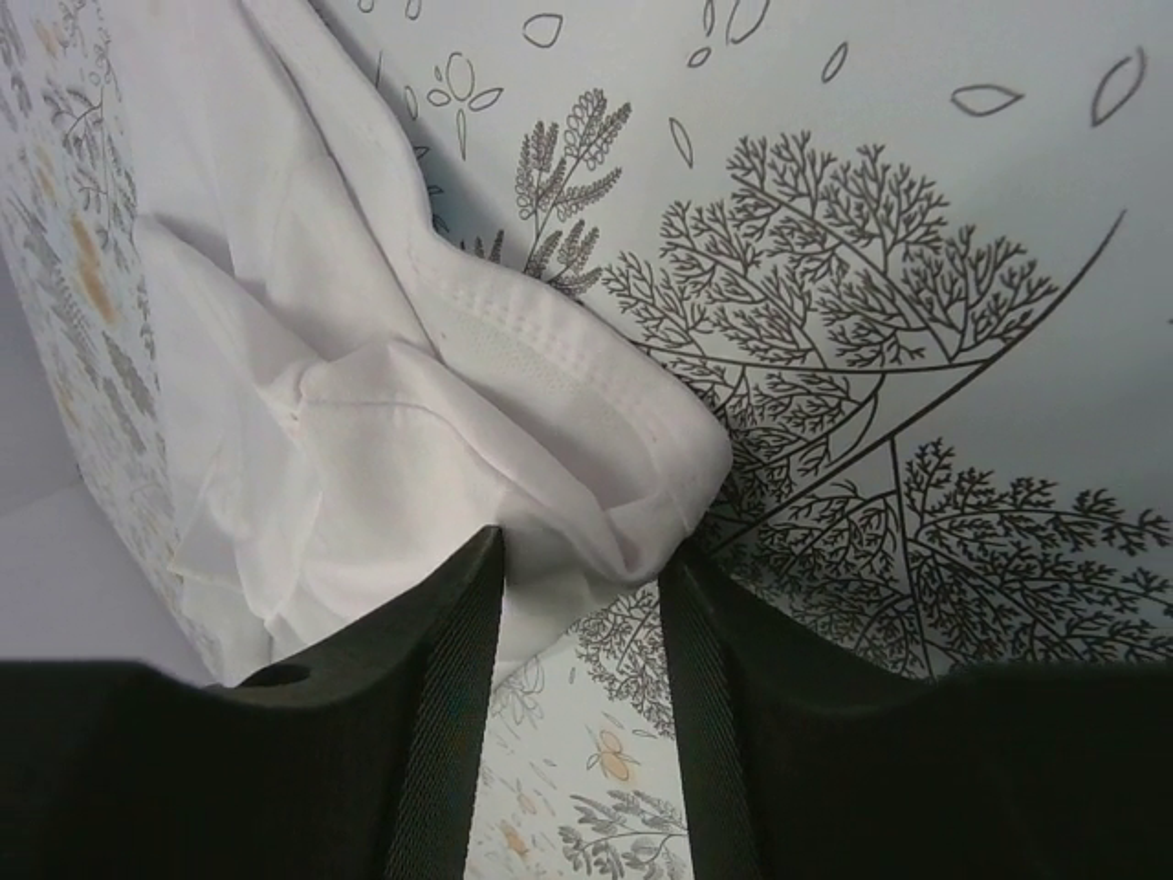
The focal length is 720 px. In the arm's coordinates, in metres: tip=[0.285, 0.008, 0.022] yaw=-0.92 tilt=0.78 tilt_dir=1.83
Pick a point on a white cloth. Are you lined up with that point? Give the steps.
White cloth: at (380, 393)
Going straight down, the gripper lands at: (580, 540)
Gap right in the picture ~ -0.060 m
Gap up in the picture ~ 0.014 m
Picture right, in the arm's axes = (cos(yaw), sin(yaw)) = (cos(-0.92), sin(-0.92)) = (0.606, -0.796)
Picture up, in the arm's axes = (-sin(yaw), cos(yaw)) = (0.796, 0.606)
Move = gap right * picture right + gap up * picture up = -0.060 * (0.606, -0.796) + 0.014 * (0.796, 0.606) = (-0.025, 0.056) m
Target = tip + move = (0.285, 0.008) + (-0.025, 0.056) = (0.260, 0.064) m
Distance to move = sqrt((-0.025)**2 + 0.056**2) = 0.061 m
Lined up (within 0.02 m)? 0.061 >= 0.02, so no
